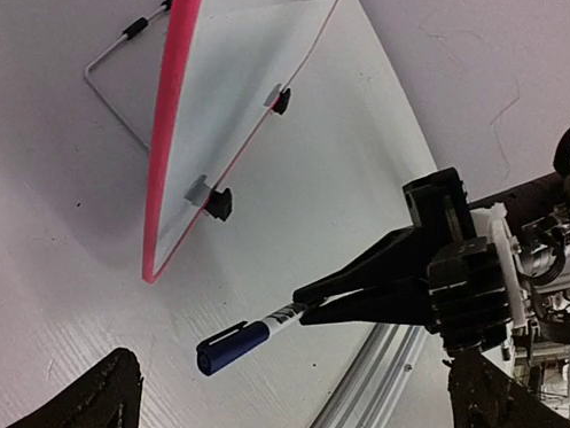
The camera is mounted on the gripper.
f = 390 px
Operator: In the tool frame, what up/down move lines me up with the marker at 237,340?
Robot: down: 5.1 cm
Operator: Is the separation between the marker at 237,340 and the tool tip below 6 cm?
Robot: no
